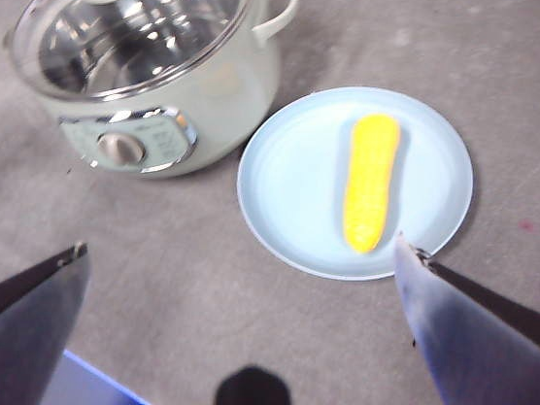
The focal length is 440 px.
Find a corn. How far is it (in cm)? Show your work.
Position in the image: (371, 183)
Opposite edges: (348, 180), (390, 186)
Apparent size = sqrt((390 - 348)^2 + (186 - 180)^2) = 42 px
Real size: about 3.5 cm
Distance = focal length * real size / apparent size = 440 * 3.5 / 42 = 36.7 cm
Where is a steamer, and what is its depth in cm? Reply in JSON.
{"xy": [219, 84], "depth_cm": 37.4}
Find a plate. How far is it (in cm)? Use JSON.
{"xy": [296, 183], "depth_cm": 41.7}
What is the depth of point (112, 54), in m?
0.504
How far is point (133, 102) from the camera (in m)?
0.354
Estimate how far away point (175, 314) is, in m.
0.377
